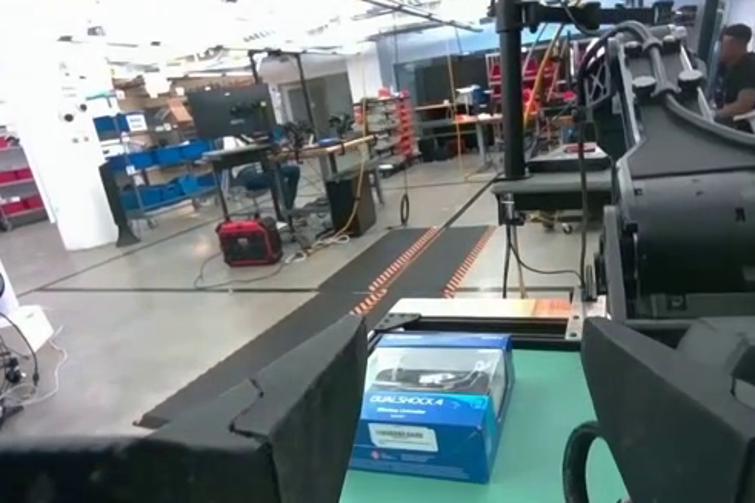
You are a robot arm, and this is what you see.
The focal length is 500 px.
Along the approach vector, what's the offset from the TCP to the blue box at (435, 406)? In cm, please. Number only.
32.7
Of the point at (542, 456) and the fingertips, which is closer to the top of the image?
the fingertips
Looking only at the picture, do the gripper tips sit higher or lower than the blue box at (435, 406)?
higher
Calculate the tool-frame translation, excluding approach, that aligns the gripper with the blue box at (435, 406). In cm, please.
0.7 left; 27.0 down
